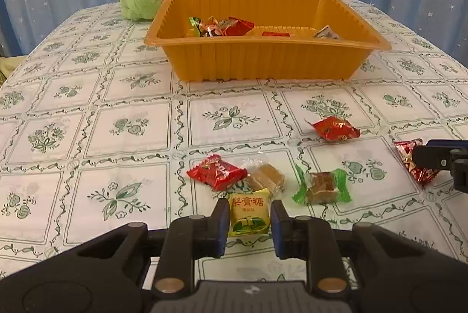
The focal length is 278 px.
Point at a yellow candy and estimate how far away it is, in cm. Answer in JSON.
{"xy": [250, 216], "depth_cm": 13.9}
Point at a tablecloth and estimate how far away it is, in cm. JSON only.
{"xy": [73, 126], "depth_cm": 24.6}
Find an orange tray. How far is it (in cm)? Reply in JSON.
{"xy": [264, 61], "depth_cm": 29.0}
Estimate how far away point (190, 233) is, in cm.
8.6
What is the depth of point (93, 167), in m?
0.21
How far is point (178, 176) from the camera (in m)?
0.21
